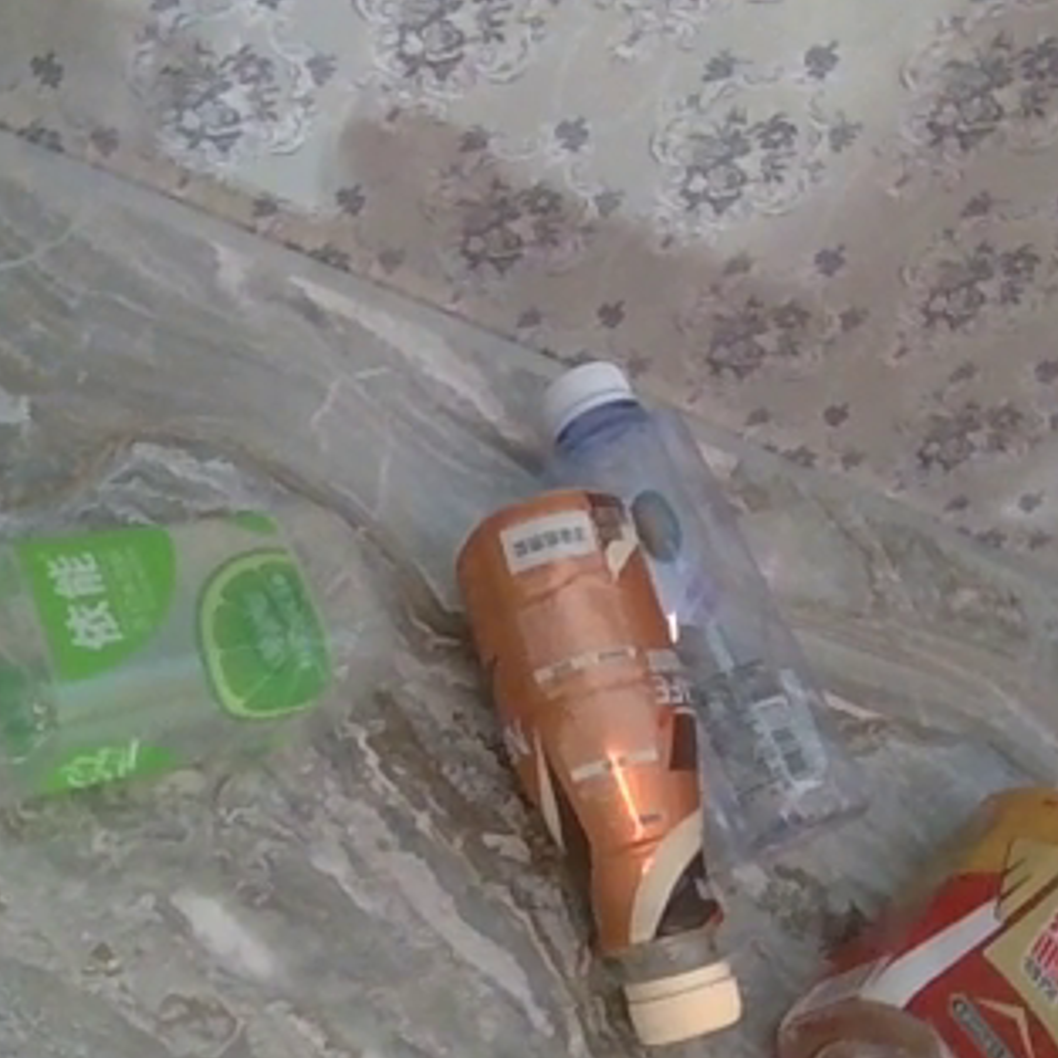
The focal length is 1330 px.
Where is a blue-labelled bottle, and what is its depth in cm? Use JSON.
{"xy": [775, 772], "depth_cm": 40.9}
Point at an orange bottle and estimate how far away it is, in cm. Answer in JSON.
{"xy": [965, 998], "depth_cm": 37.6}
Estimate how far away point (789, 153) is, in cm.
47.2
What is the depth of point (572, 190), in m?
0.490
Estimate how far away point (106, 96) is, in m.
0.468
